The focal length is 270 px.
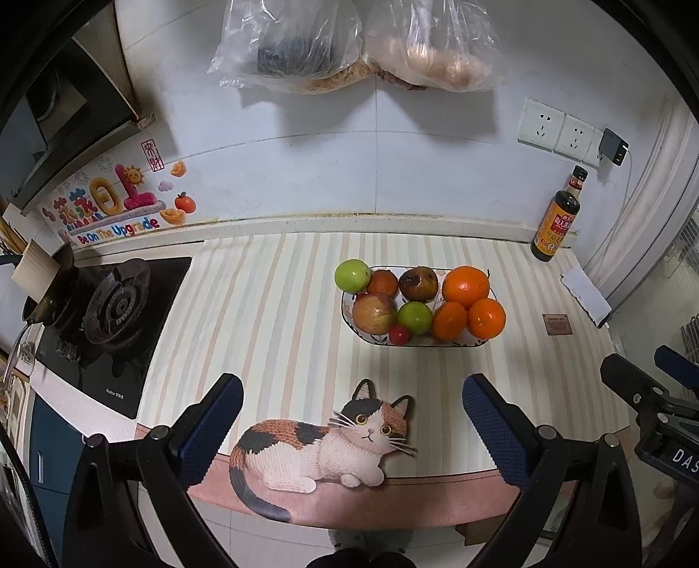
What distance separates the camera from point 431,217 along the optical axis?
53.9cm

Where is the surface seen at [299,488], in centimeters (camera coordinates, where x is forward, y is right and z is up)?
(30.2, -7.3, -27.0)

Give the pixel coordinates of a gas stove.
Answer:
(109,306)

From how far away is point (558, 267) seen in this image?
0.503m

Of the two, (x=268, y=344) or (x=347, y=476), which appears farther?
(x=268, y=344)

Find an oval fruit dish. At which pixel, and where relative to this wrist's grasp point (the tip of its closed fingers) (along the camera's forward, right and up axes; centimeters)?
(365, 334), offset (28.3, 2.2, -2.4)

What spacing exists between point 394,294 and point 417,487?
0.306 m

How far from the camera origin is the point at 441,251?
21.26 inches

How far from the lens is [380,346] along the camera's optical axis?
0.425 m

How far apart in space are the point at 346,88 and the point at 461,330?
0.422 meters

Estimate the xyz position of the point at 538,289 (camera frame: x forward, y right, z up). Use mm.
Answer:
(471, 399, 15)

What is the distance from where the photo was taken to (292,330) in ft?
1.480

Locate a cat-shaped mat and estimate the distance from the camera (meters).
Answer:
(323, 445), 0.340 meters

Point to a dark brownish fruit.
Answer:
[419, 283]

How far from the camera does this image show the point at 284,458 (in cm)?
32.8

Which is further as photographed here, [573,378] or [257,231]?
[257,231]

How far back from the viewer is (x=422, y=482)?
0.300 metres

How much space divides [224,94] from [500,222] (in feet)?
2.032

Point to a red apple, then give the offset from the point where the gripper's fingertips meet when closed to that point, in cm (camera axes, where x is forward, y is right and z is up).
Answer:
(374,313), offset (25.7, 3.4, 1.1)

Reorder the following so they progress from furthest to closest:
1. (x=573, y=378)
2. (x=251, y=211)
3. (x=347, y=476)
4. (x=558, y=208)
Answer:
1. (x=251, y=211)
2. (x=558, y=208)
3. (x=573, y=378)
4. (x=347, y=476)

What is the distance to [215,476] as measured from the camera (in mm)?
305

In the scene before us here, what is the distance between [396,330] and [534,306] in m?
0.312
